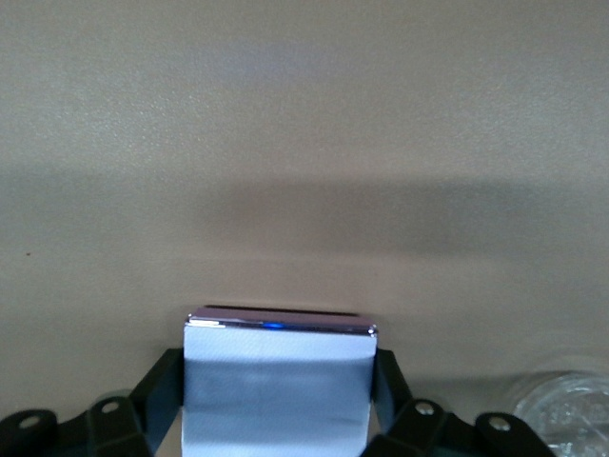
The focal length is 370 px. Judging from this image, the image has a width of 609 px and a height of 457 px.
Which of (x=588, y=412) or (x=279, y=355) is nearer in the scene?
(x=279, y=355)

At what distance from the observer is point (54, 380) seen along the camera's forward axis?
6.09 inches

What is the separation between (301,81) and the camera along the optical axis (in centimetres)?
13.8

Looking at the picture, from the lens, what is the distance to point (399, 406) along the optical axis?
115 millimetres

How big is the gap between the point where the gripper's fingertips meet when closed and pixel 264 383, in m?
0.023

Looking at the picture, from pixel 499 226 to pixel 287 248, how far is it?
0.086 m

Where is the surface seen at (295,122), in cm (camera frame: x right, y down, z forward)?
(-0.4, -4.1, 14.0)

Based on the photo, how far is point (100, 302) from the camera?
150mm

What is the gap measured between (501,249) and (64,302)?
7.13 inches

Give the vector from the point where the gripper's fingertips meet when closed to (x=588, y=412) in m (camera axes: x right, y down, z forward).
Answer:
(0.138, 0.023, 0.001)

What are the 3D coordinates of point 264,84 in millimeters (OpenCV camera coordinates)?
(-16, -55, 137)

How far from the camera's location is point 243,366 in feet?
0.460

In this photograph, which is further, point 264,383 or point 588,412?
point 588,412

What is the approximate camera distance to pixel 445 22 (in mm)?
136

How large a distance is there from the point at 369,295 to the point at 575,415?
0.111m

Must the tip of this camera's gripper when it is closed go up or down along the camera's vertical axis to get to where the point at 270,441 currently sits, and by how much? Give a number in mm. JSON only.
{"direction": "down", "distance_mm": 24}

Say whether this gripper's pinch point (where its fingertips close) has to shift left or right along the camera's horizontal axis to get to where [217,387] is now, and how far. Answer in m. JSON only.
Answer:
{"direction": "left", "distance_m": 0.024}

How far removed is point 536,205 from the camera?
0.487 feet

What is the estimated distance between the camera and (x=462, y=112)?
0.141 m

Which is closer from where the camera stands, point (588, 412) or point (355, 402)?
point (355, 402)

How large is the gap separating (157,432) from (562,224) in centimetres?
17.3

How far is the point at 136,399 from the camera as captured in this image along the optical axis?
11.6 cm

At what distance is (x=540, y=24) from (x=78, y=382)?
23.4cm

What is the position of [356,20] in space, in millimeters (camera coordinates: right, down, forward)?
(18, -77, 135)

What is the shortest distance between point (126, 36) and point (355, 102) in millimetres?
88
